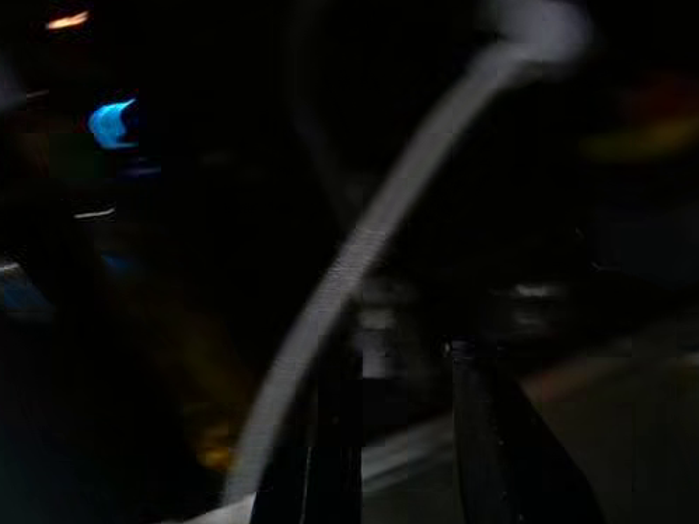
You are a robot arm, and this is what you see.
Query: Between the spot at pixel x=657, y=156 and the spot at pixel x=573, y=467, which is further from where the shot was taken?
Result: The spot at pixel x=657, y=156
Query: Estimate the distance from the camera to the spot at pixel x=13, y=107. No need to be exact. Spell it out.
Result: Forty-two centimetres
Query: Judging from the image, how far is the spot at pixel x=698, y=203 from the spot at pixel x=657, y=156? No need to be exact. Spell it out.
Result: Five centimetres
Query: Compute the depth of the spot at pixel x=507, y=478 in camera coordinates. No need to be exact. Spell it out.
Result: Seven centimetres
Query: For this image, determine the depth of the spot at pixel x=698, y=203. No need to be exact. Spell it out.
Result: Forty-one centimetres
Query: The spot at pixel x=533, y=362: more than 23 centimetres from the lens or not?
Result: Yes
Query: In this picture, how far from the camera is the spot at pixel x=479, y=436? No need to be exact. Spell it out.
Result: Eight centimetres
